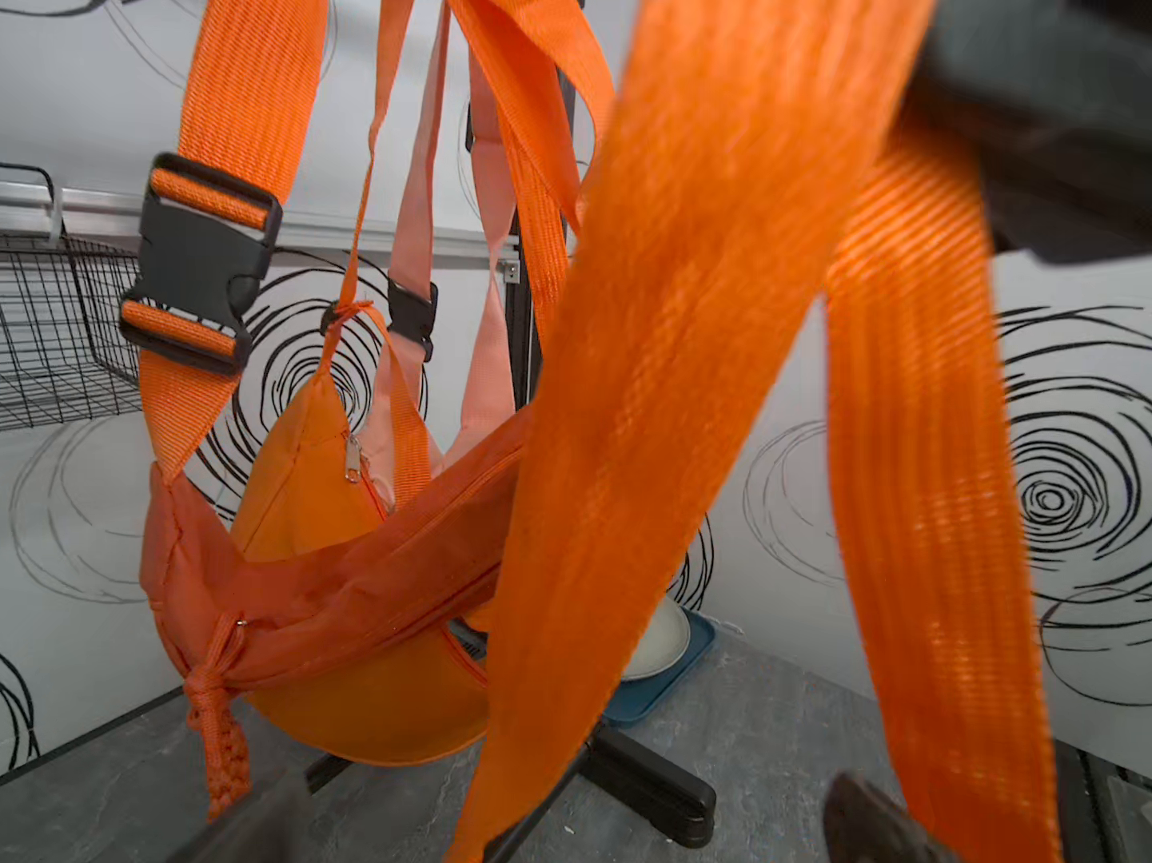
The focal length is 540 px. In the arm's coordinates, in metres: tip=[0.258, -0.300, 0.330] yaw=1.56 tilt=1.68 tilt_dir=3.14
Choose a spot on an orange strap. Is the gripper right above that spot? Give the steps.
Orange strap: at (770, 71)
Going straight down, the gripper lands at: (565, 787)
Offset right in the picture ≈ 0.014 m
Offset up in the picture ≈ -0.008 m (as if seen from straight overhead; perspective puts the point's pixel above the landing spot)
Picture right, in the arm's axes = (cos(yaw), sin(yaw)) = (cos(1.56), sin(1.56)) = (0.011, 1.000)
Picture up, in the arm's axes = (-sin(yaw), cos(yaw)) = (-1.000, 0.011)
Move = offset right × picture right + offset up × picture up = 0.014 × (0.011, 1.000) + (-0.008) × (-1.000, 0.011) = (0.008, 0.014) m
Target = tip + move = (0.258, -0.300) + (0.008, 0.014) = (0.266, -0.286) m
Length of the move = √(0.008² + 0.014²) = 0.016 m
Lined up (within 0.02 m)? 0.016 < 0.02, so yes
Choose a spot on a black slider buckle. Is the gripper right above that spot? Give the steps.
Black slider buckle: at (205, 261)
Going straight down, the gripper lands at: (565, 787)
Offset right in the picture ≈ -0.133 m
Offset up in the picture ≈ 0.134 m
Picture right, in the arm's axes = (cos(yaw), sin(yaw)) = (cos(1.56), sin(1.56)) = (0.011, 1.000)
Picture up, in the arm's axes = (-sin(yaw), cos(yaw)) = (-1.000, 0.011)
Move = offset right × picture right + offset up × picture up = -0.133 × (0.011, 1.000) + 0.134 × (-1.000, 0.011) = (-0.135, -0.132) m
Target = tip + move = (0.258, -0.300) + (-0.135, -0.132) = (0.123, -0.432) m
Length of the move = √((-0.135)² + (-0.132)²) = 0.189 m
Lined up (within 0.02 m)? 0.189 ≥ 0.02, so no
